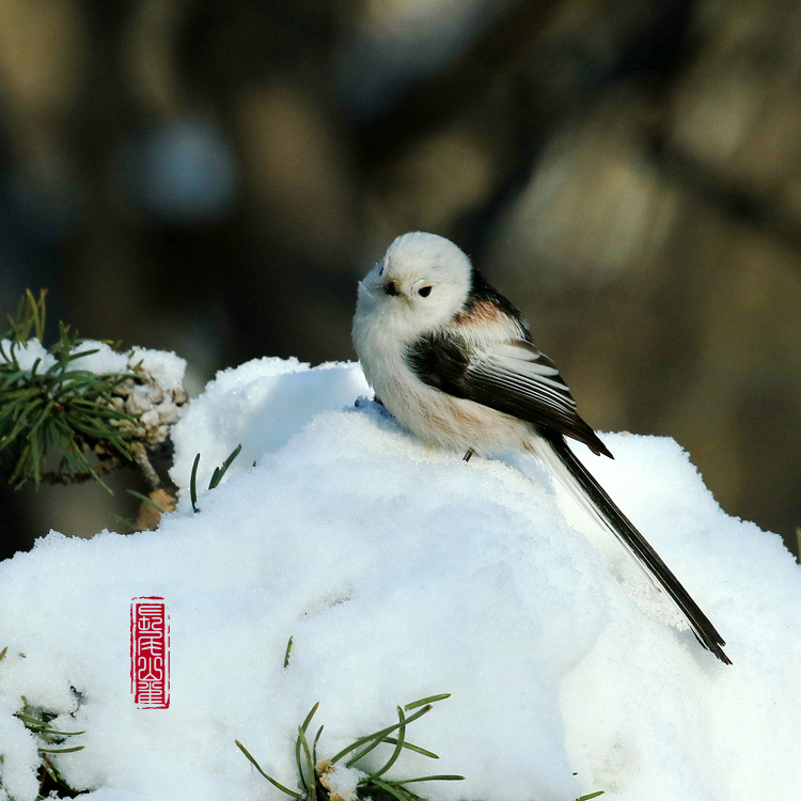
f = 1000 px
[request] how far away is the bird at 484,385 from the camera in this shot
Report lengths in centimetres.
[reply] about 25.4 centimetres
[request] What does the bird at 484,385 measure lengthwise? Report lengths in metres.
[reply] about 0.135 metres
